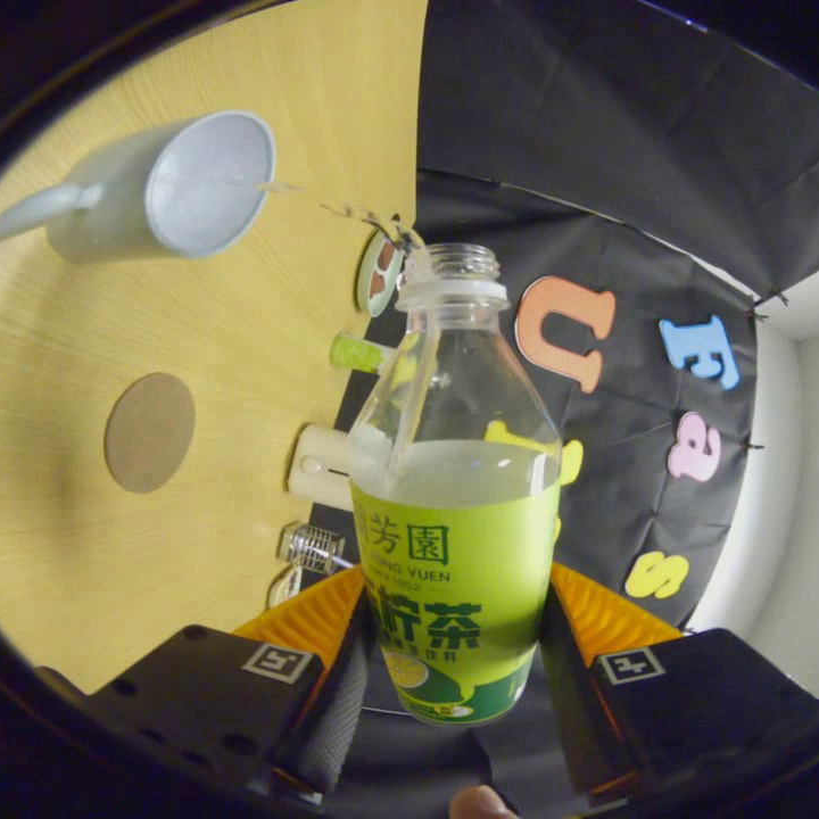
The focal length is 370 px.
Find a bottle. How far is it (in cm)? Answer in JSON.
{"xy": [455, 490], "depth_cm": 8.4}
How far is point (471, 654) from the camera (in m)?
0.088
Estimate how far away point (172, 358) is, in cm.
23.5
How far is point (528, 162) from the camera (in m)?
0.781
